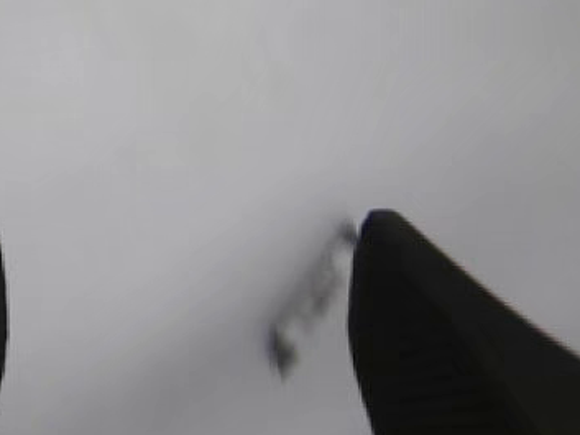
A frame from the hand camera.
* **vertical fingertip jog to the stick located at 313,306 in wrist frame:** Down: 125 mm.
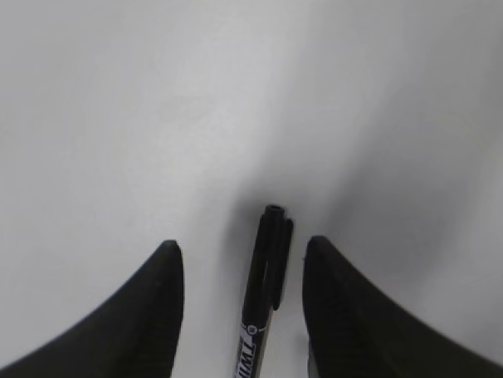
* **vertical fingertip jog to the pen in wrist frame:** Down: 30 mm.
